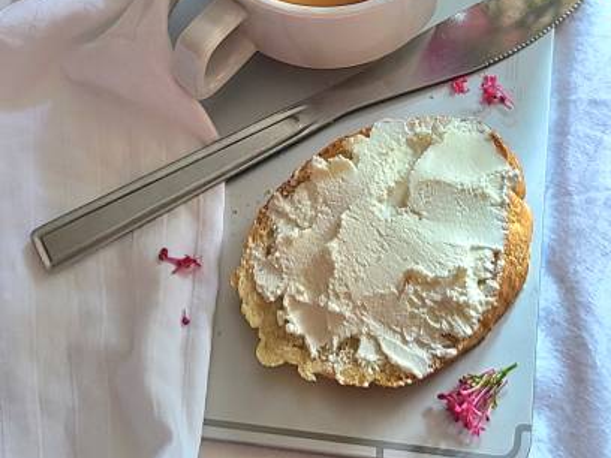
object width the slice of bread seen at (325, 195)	0.079 m
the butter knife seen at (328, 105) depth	0.573 m
